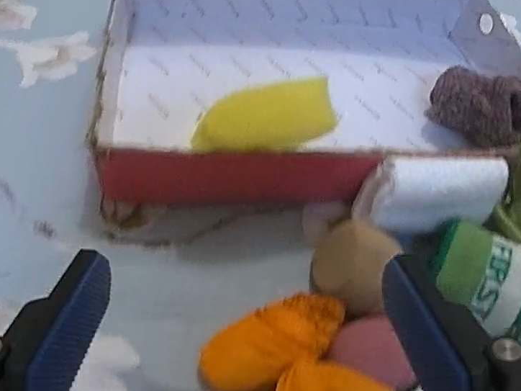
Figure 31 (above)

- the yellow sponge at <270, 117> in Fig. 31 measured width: 2.8cm
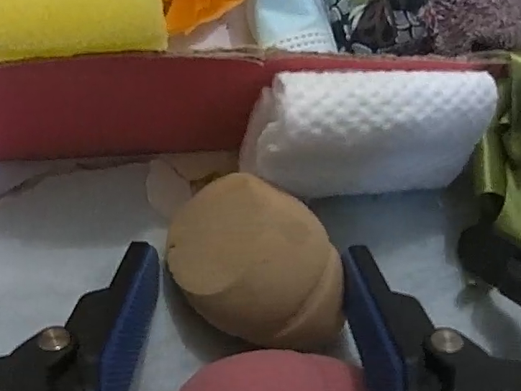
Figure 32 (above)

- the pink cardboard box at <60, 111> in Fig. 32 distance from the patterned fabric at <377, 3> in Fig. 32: 11.0cm
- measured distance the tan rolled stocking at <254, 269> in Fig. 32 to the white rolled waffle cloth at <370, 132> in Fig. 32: 4.7cm
